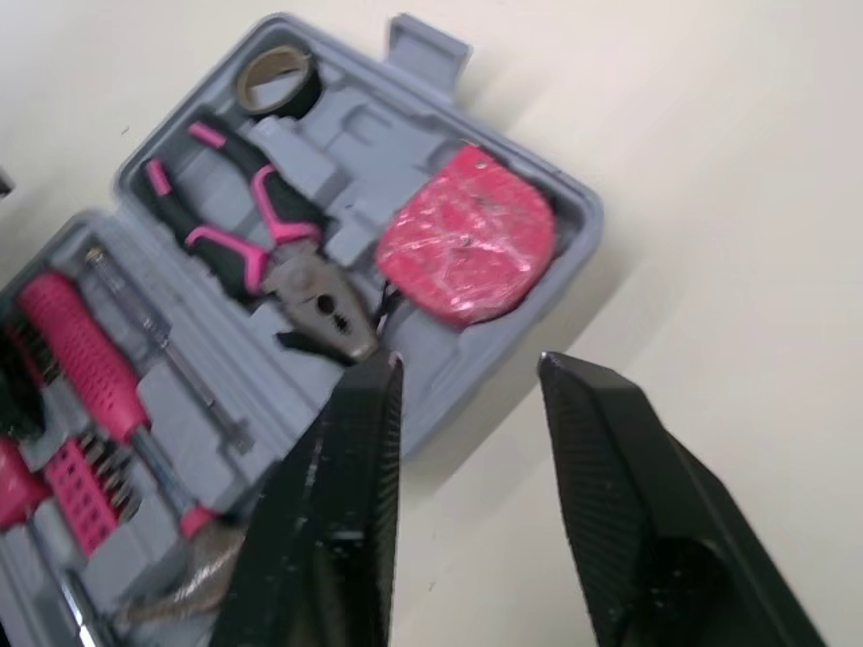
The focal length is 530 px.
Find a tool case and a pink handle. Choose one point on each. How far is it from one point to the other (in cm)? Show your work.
Tool case: at (384, 127), depth ≈ 21.6 cm
Pink handle: at (100, 374), depth ≈ 21.3 cm
Difference across the image ≈ 15.3 cm
Depth difference = 21.6 - 21.3 = 0.3 cm
Straight-line distance = sqrt(difference across the image^2 + depth difference^2) = sqrt(15.3^2 + 0.3^2) = 15.3 cm
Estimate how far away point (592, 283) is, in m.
0.178
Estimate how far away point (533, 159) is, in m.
0.181
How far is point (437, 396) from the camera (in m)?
0.168
